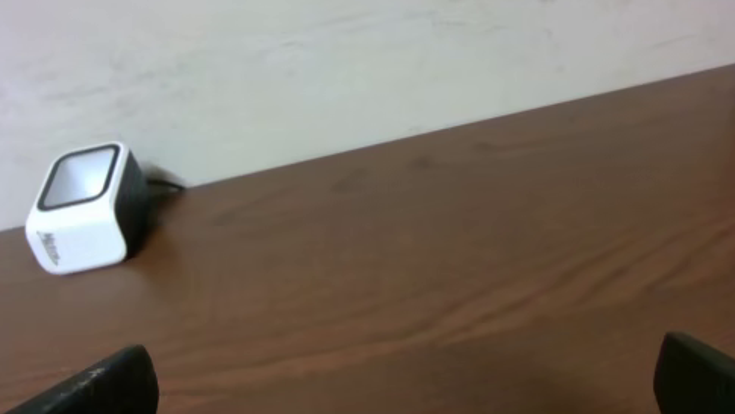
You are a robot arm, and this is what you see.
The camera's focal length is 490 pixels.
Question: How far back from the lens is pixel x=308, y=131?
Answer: Estimated at 582 millimetres.

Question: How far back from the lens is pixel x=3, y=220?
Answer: Estimated at 614 millimetres.

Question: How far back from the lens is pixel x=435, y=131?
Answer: Estimated at 592 millimetres.

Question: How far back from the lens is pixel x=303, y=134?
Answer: Estimated at 584 millimetres.

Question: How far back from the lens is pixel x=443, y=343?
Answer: Estimated at 312 millimetres.

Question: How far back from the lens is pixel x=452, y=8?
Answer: Estimated at 525 millimetres.

